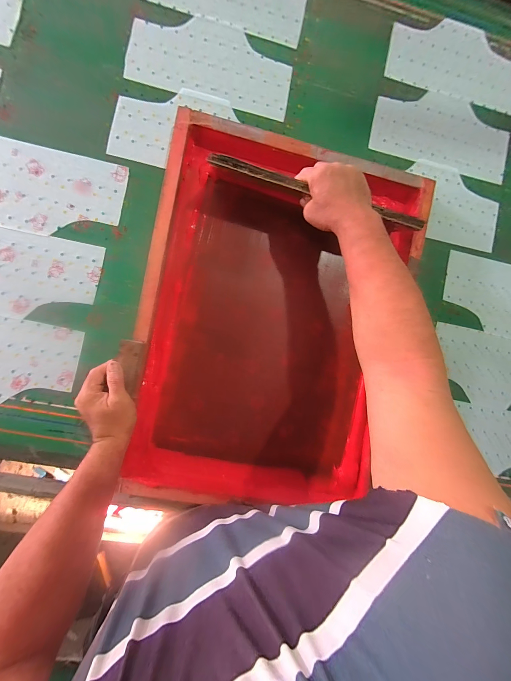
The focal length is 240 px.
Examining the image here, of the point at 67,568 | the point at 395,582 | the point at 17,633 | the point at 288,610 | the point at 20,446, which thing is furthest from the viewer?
the point at 20,446

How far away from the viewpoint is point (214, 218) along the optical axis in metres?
0.501

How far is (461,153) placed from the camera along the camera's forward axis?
0.554 meters

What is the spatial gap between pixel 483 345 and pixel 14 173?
1.052m

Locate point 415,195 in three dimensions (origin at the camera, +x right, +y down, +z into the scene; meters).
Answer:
(0.335, -0.302, 0.504)

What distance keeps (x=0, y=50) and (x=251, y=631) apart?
0.974m

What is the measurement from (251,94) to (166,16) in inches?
9.03

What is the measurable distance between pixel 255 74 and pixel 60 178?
1.483 feet

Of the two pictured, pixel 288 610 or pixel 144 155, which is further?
pixel 144 155

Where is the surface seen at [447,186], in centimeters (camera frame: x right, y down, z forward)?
(43.8, -35.0, 55.1)

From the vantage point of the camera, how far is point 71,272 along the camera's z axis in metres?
0.475

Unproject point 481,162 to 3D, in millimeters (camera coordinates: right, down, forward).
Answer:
(519, -410, 556)

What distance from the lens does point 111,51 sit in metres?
0.482

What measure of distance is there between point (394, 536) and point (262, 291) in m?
0.410

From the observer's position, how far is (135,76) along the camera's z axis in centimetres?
48.9

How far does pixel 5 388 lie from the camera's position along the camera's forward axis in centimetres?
45.8

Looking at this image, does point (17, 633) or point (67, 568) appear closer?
point (17, 633)

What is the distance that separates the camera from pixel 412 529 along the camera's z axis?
0.599ft

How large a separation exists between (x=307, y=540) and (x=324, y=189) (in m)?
0.455

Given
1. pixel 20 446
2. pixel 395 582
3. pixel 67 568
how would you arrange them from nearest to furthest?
pixel 395 582 < pixel 67 568 < pixel 20 446

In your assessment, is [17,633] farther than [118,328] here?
No

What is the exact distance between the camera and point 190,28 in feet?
1.640

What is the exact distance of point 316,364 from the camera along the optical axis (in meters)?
0.517
